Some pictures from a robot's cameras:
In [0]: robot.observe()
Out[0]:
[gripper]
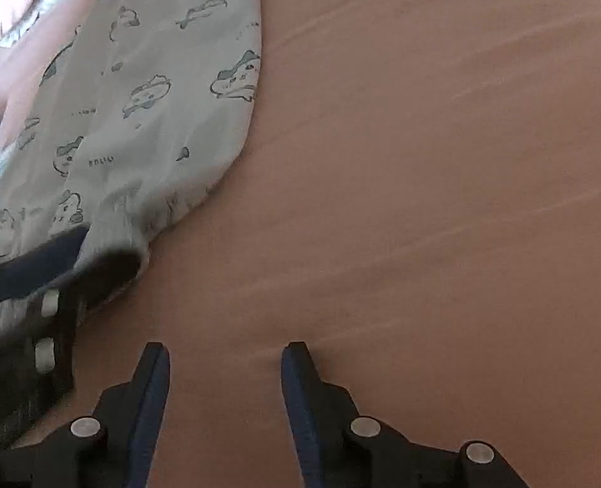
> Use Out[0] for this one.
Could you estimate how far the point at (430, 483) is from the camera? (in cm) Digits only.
7.0
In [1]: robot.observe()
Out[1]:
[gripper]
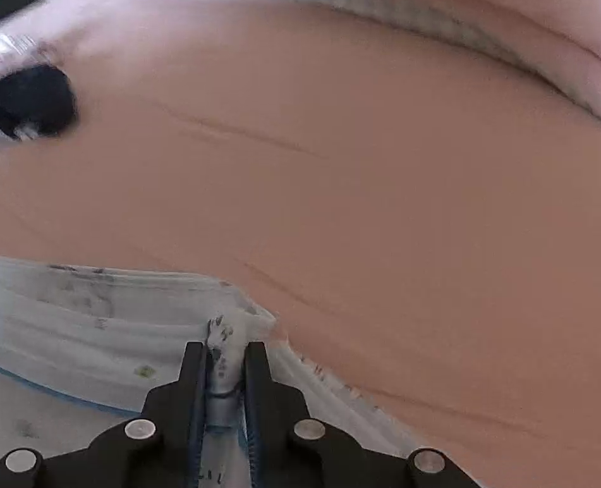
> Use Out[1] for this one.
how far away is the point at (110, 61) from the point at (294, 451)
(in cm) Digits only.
56.2
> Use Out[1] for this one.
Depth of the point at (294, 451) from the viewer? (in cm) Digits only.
8.0
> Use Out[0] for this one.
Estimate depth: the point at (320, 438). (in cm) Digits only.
8.2
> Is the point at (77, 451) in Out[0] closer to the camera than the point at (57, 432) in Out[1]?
yes
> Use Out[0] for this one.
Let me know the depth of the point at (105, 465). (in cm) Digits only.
6.4
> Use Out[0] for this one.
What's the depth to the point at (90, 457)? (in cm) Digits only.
6.4
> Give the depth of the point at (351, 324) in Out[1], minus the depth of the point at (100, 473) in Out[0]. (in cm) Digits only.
17.1
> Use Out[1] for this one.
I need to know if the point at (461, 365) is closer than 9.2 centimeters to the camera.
no
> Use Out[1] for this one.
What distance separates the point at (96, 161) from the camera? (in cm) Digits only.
32.3
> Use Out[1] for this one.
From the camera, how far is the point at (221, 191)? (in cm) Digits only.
29.9
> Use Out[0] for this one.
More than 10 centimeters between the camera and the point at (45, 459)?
no
